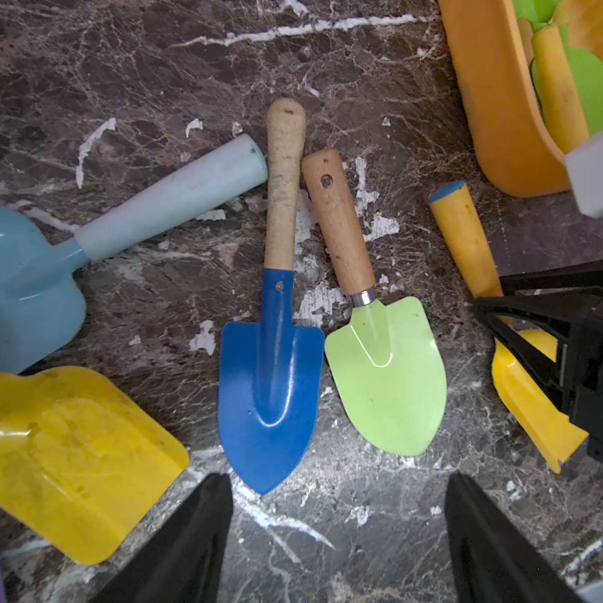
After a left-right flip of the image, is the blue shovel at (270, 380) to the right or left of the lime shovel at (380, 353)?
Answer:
Right.
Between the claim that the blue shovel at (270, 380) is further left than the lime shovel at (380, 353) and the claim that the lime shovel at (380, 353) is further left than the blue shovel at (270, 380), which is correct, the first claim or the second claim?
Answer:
The first claim.
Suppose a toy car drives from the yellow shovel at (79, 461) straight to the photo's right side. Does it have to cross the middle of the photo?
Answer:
Yes.
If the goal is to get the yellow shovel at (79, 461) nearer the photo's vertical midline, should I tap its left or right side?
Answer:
Left.
